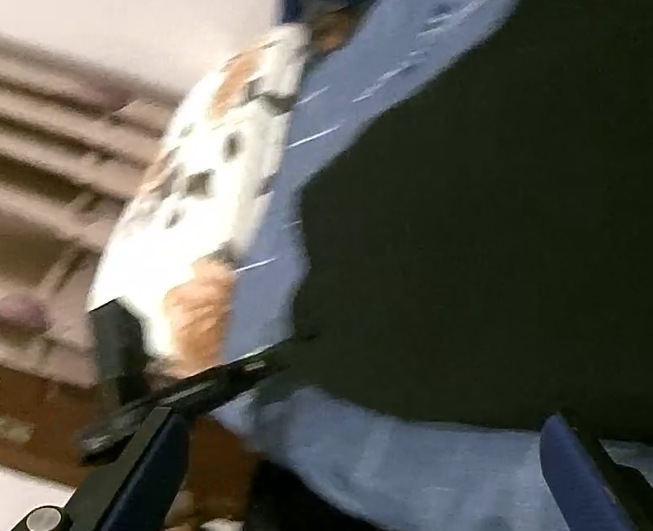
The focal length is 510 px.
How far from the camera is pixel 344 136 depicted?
498 mm

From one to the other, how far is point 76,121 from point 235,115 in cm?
52.4

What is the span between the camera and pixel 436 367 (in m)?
0.231

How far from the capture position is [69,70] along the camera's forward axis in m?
1.109

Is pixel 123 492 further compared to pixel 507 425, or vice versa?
pixel 507 425

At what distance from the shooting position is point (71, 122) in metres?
1.055

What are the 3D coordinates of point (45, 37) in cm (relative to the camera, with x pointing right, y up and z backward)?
(-68.7, 54.8, -100.1)

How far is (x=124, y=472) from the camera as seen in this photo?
0.285 ft

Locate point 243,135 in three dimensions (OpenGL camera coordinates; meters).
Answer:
(-0.131, 0.201, -0.766)

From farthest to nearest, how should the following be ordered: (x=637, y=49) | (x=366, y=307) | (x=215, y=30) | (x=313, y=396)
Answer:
(x=215, y=30) > (x=313, y=396) > (x=366, y=307) > (x=637, y=49)

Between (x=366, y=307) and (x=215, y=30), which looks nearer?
(x=366, y=307)

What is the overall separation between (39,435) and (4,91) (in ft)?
2.736

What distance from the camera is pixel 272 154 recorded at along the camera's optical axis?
76.2 centimetres

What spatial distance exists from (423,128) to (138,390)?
261mm

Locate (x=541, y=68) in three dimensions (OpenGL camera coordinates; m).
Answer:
(0.100, 0.094, -0.212)

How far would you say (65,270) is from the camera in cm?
104.2

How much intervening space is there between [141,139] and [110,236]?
0.244m

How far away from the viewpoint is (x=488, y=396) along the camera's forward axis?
7.60 inches

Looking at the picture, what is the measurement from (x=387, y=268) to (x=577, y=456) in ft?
0.676

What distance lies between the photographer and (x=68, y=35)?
3.264 feet

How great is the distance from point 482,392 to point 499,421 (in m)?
0.016

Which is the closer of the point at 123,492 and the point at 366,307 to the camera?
the point at 123,492

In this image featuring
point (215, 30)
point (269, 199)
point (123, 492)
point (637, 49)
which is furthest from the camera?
point (215, 30)
